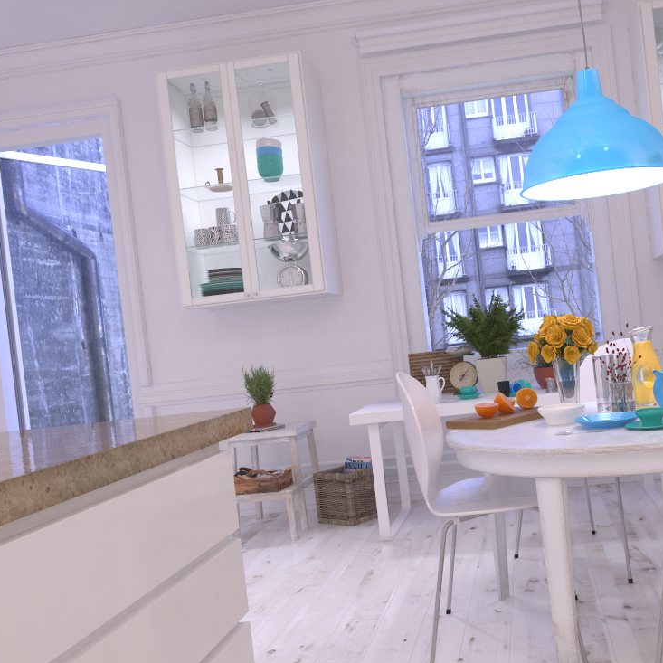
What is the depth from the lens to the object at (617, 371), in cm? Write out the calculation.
Opposite edges: (612, 341), (616, 412)
Real size parallel to the image plane ≈ 22.2 cm
Size in the image = √((616 - 612)² + (412 - 341)²) = 71 px
Focal length ≈ 800 px
Distance = focal length · real size / size in the image = 800 · 22.2 / 71 = 250.1 cm
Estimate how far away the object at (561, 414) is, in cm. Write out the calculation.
Opposite edges: (538, 410), (584, 407)
Real size parallel to the image plane ≈ 14.5 cm
Size in the image = √((584 - 538)² + (410 - 407)²) = 46 px
Distance = focal length · real size / size in the image = 800 · 14.5 / 46 = 252.2 cm
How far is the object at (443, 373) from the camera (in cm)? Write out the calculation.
Opposite edges: (408, 361), (463, 361)
Real size parallel to the image plane ≈ 29.8 cm
Size in the image = 463 - 408 = 55 px
Distance = focal length · real size / size in the image = 800 · 29.8 / 55 = 433.5 cm
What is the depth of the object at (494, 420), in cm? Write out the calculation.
Opposite edges: (445, 426), (540, 414)
Real size parallel to the image plane ≈ 32.4 cm
Size in the image = √((540 - 445)² + (426 - 414)²) = 96 px
Distance = focal length · real size / size in the image = 800 · 32.4 / 96 = 270.0 cm
